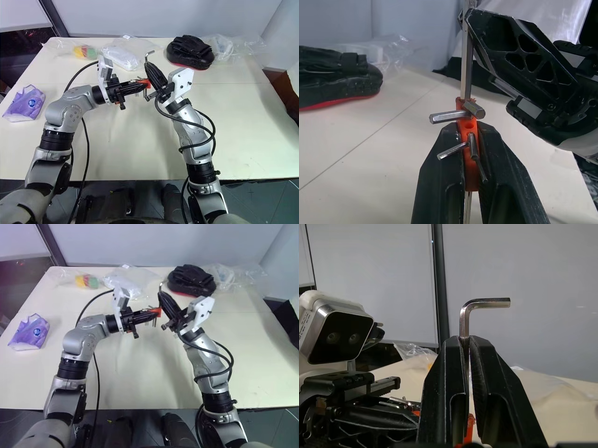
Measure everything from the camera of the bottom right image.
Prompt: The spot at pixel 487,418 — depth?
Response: About 64mm

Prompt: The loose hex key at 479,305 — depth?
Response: About 96mm

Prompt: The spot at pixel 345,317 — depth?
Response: About 113mm

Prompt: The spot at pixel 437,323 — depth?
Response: About 956mm

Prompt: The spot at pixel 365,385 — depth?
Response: About 133mm

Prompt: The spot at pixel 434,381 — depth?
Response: About 65mm

